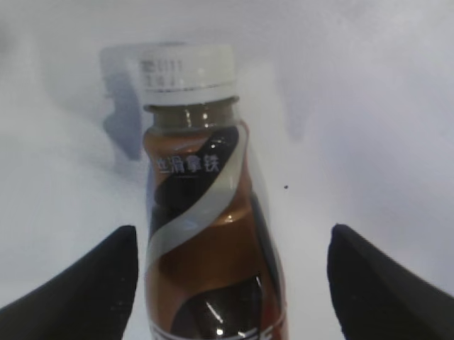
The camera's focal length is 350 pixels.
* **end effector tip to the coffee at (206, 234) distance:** 0.5 in
